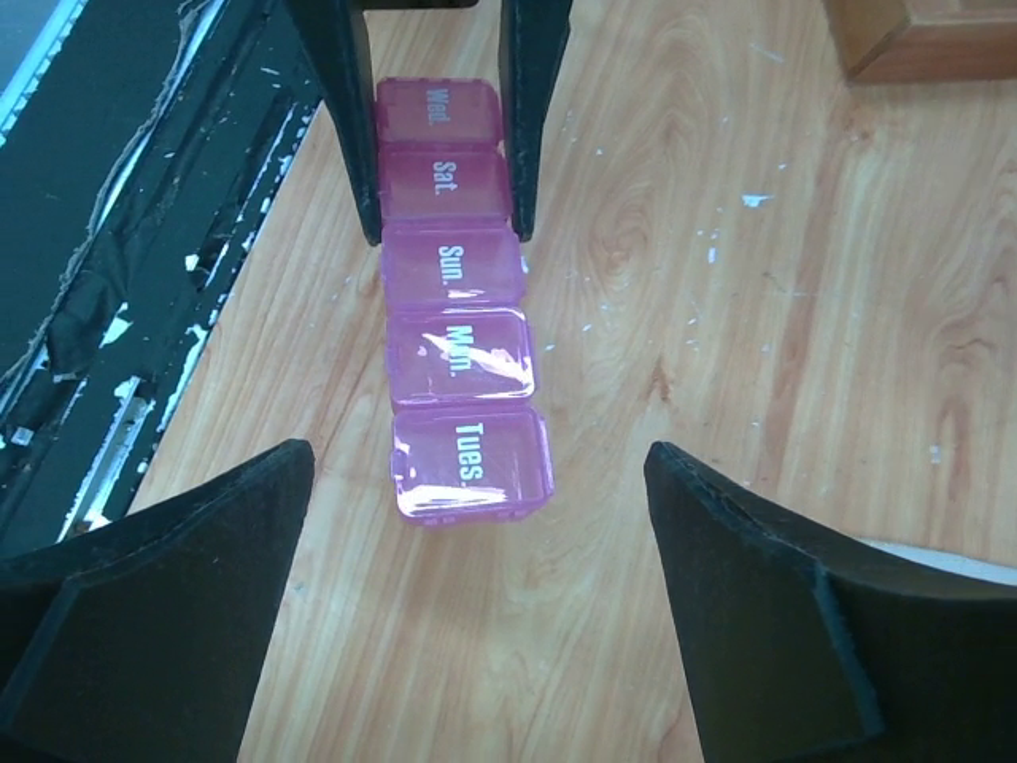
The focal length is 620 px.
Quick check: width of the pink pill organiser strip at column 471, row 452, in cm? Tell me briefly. roughly 3.8 cm
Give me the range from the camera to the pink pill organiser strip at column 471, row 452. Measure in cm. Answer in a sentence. The camera is 15.5 cm from the pink pill organiser strip at column 471, row 452.
